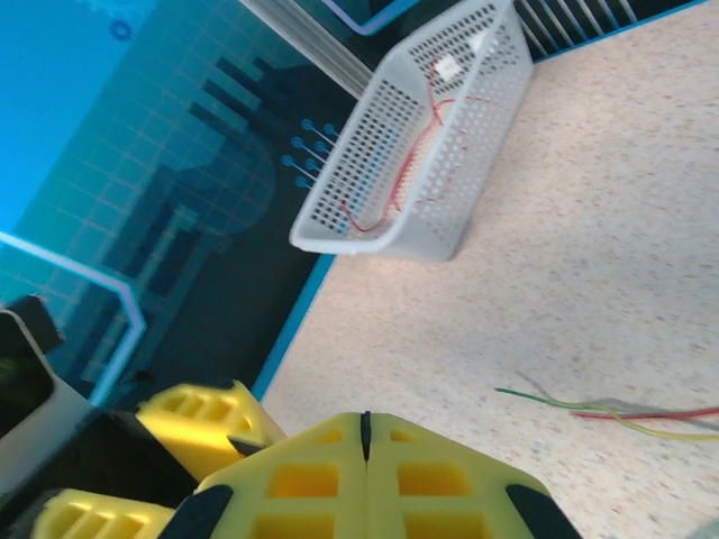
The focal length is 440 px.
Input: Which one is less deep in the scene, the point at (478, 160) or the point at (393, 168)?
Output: the point at (478, 160)
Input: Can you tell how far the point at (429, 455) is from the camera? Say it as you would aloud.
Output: seven centimetres
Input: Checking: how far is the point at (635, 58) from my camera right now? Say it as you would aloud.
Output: forty-two centimetres
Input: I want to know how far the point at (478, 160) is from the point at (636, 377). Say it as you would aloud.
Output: twenty-eight centimetres
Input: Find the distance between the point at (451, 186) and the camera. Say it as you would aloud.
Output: forty-six centimetres
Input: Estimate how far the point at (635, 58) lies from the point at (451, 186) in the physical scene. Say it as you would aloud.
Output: twenty-one centimetres
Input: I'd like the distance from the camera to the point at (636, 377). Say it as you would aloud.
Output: twenty-nine centimetres
